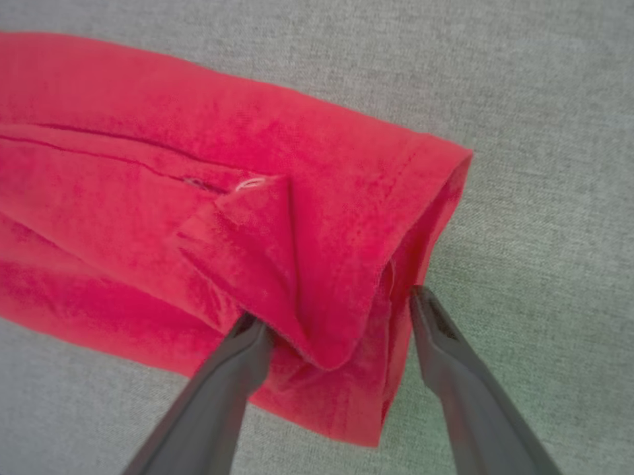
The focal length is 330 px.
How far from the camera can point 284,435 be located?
129 millimetres

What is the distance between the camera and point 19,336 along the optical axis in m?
0.161

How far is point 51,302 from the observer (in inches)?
5.57

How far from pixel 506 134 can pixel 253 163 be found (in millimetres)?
90

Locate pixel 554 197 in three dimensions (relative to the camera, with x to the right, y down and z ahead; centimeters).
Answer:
(8.2, -1.4, 10.6)

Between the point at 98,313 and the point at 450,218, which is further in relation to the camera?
the point at 98,313

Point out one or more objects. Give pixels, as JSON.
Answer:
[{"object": "garment", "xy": [183, 217]}]

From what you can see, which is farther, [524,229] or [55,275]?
[55,275]

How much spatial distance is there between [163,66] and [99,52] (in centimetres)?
3.3

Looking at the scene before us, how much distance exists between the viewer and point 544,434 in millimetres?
105

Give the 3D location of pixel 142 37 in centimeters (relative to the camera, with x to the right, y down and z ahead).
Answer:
(-7.6, -8.7, 14.4)

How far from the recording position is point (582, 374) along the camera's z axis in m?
0.102

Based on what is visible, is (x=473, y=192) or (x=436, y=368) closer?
(x=436, y=368)

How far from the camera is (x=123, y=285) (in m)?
0.136

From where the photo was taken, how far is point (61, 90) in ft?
0.462

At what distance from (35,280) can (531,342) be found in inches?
7.84

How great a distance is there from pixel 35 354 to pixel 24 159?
91mm

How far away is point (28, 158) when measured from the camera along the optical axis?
139mm
